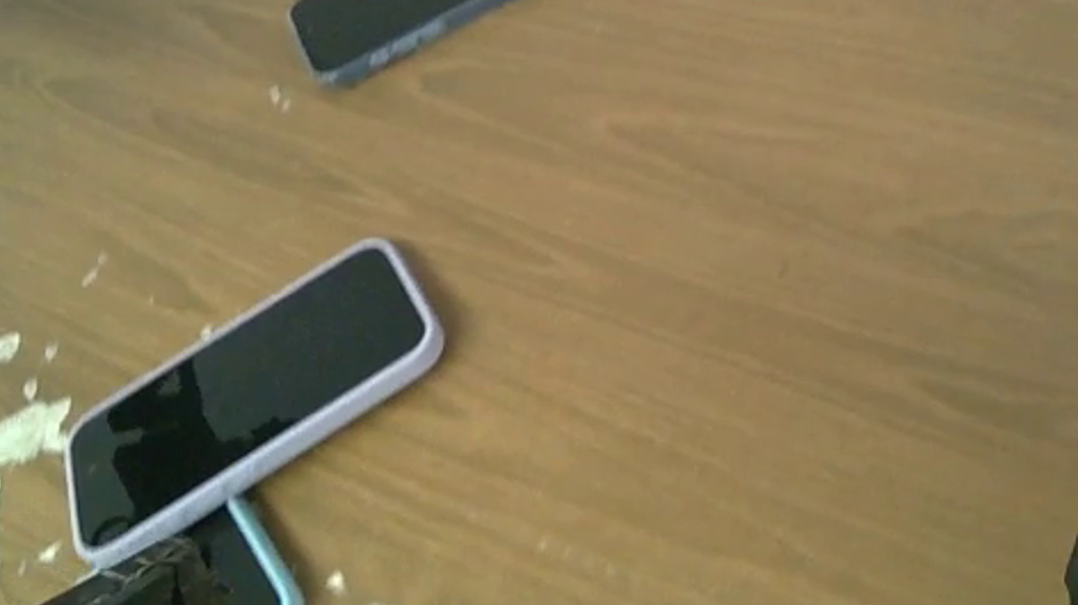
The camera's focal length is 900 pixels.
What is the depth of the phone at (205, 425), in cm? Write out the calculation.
True size ≈ 15.1 cm
Edges: (71, 512), (419, 288)
Size in pixels = √((419 - 71)² + (512 - 288)²) = 414 px
Distance = focal length × true size / size in pixels = 900 × 15.1 / 414 = 32.8 cm
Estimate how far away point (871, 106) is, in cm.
36.8
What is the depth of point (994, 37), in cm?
37.1
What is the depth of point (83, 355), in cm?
39.8
